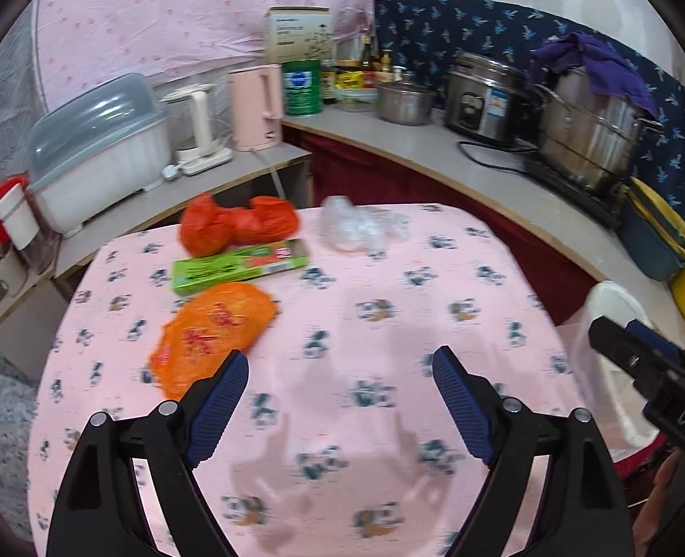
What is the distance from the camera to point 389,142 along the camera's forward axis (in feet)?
1.886

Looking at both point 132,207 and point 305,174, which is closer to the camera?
point 132,207

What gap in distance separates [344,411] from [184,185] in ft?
1.986

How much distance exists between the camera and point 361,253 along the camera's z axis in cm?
35.0

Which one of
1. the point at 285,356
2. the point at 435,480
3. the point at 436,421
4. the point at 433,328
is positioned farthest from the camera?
the point at 433,328

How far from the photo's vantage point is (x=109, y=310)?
0.272m

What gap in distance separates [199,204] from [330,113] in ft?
2.213

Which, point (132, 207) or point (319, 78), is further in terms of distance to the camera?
point (319, 78)

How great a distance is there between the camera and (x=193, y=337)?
8.69 inches

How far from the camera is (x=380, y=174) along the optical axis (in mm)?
651

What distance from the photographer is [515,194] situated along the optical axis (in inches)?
17.13

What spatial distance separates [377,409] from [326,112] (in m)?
0.868

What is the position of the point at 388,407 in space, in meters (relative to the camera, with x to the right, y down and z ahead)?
(0.040, 0.110, 0.215)

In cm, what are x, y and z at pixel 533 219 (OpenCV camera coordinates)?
(32.6, -9.8, 37.8)

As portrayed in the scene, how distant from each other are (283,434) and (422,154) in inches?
21.96

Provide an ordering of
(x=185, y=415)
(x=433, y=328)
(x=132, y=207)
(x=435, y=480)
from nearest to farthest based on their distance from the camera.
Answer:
(x=185, y=415), (x=435, y=480), (x=433, y=328), (x=132, y=207)

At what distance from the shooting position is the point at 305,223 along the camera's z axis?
0.392 meters

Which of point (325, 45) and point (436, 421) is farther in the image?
point (325, 45)

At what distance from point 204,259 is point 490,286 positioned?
36.0 centimetres

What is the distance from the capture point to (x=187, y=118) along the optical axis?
20.74 inches

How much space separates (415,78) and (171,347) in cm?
126.4

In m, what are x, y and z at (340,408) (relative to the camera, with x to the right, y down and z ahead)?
(-0.001, 0.110, 0.215)

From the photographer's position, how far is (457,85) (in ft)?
1.909
